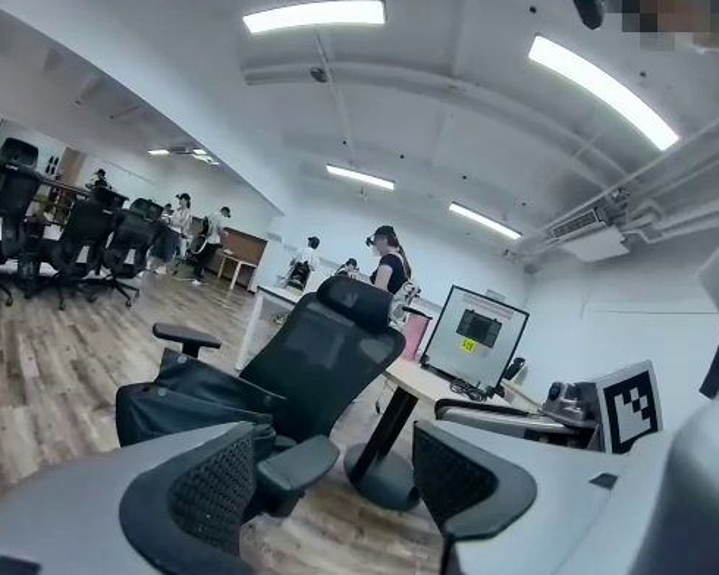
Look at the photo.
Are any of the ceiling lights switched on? Yes, several of the ceiling lights are on.
what depth is the bag seen at (x=178, y=399) at 0.35 m or so.
How far is the chair seen at (x=326, y=357) from where the picture was taken? It's roughly 0.81 m from the lens.
How far does the camera sit from the surface at (x=297, y=198)? Maybe 5.22 m.
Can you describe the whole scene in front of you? I see a large, bright room with white walls, wood-look flooring and long ceiling lights. A dark office chair with a bag on it stands in front of me, near a desk with a framed panel and a black-and-white square marker. Several people, some wearing caps, are further back among desks and more chairs.
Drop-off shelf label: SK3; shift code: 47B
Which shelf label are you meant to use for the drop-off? The drop-off shelf label is SK3.
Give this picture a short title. People at work in a bright, open office
